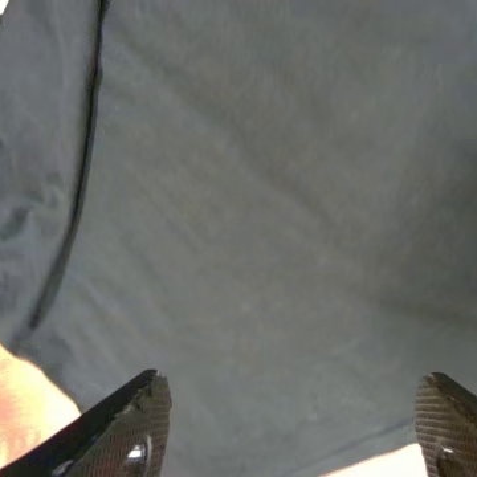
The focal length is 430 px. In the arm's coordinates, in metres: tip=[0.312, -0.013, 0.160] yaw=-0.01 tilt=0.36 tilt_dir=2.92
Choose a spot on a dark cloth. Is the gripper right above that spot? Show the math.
Dark cloth: pixel (372, 216)
Where the gripper would land: (396, 201)
Offset right in the image ≈ -0.013 m
Offset up in the image ≈ -0.010 m
Image right, in the arm's axes = (cos(yaw), sin(yaw)) = (cos(-0.01), sin(-0.01)) = (1.000, -0.010)
Image up, in the arm's axes = (-sin(yaw), cos(yaw)) = (0.010, 1.000)
Move = offset right × image right + offset up × image up = -0.013 × (1.000, -0.010) + (-0.010) × (0.010, 1.000) = (-0.013, -0.010) m
Goal = tip + move = (0.312, -0.013) + (-0.013, -0.010) = (0.299, -0.023) m
Length of the move = √((-0.013)² + (-0.010)²) = 0.016 m
Lined up (within 0.02 m)? 0.016 < 0.02, so yes
